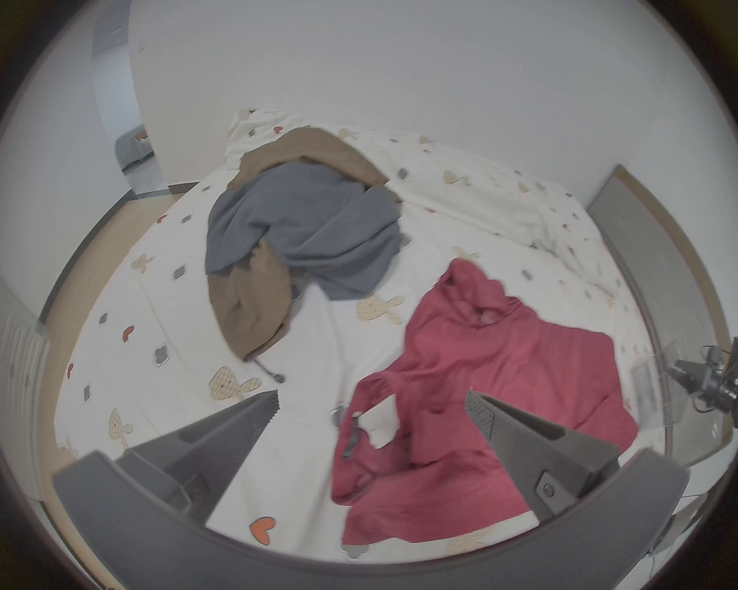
### depth of the point at (x=301, y=137)
Options: 665 millimeters | 326 millimeters | 160 millimeters | 1356 millimeters
326 millimeters

### how far away is the point at (x=275, y=156) from the camera in this shot
Options: 1379 millimeters | 130 millimeters | 286 millimeters | 628 millimeters
286 millimeters

### Which of the point at (x=396, y=115) or the point at (x=425, y=471) is the shorter distance from the camera?
Options: the point at (x=396, y=115) | the point at (x=425, y=471)
the point at (x=425, y=471)

